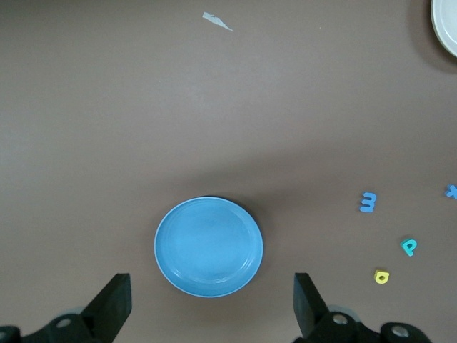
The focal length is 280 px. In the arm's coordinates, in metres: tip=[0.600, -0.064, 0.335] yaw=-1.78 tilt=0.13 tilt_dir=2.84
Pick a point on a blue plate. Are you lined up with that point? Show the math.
Blue plate: at (208, 244)
Going straight down, the gripper lands at: (227, 167)
Gap right in the picture ≈ -0.038 m
Gap up in the picture ≈ -0.144 m
Picture right, in the arm's axes = (cos(yaw), sin(yaw)) = (cos(-1.78), sin(-1.78)) = (-0.208, -0.978)
Picture up, in the arm's axes = (-sin(yaw), cos(yaw)) = (0.978, -0.208)
Move = gap right * picture right + gap up * picture up = -0.038 * (-0.208, -0.978) + (-0.144) * (0.978, -0.208) = (-0.133, 0.067) m
New position = tip + move = (0.600, -0.064) + (-0.133, 0.067) = (0.467, 0.003) m
Distance to move = sqrt((-0.133)^2 + 0.067^2) = 0.149 m
Lined up (within 0.02 m)? 0.149 >= 0.02, so no
